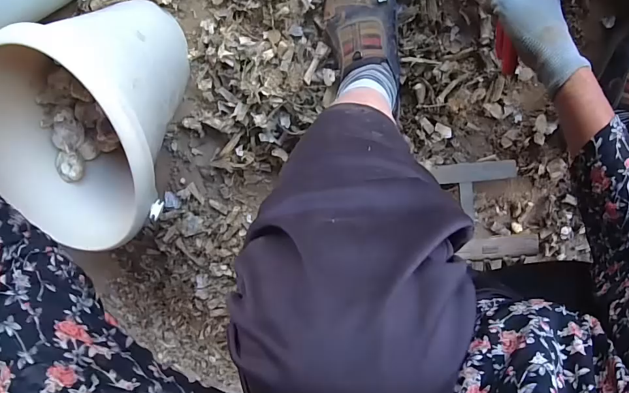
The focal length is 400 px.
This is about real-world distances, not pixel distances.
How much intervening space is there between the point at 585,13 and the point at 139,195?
607 mm

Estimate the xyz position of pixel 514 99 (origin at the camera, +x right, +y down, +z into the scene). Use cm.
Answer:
(29.3, -13.9, 52.3)

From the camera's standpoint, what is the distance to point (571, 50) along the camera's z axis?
0.913 ft

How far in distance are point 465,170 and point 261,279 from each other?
19.57 inches

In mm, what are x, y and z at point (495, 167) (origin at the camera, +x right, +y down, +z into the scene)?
(285, -43, 587)

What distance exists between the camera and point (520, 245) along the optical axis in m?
0.460

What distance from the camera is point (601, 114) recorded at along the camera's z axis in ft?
0.892

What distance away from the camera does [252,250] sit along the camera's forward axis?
0.203 meters

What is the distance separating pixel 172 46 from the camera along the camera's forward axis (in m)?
0.513

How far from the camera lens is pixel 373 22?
0.443 m

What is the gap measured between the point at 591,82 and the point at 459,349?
26.2cm

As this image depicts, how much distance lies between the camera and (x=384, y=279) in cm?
15.4

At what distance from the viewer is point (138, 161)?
38.0cm

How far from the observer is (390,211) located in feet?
0.612

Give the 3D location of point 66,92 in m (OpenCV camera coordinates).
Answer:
(-0.362, -0.150, 0.492)

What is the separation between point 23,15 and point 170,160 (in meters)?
0.384
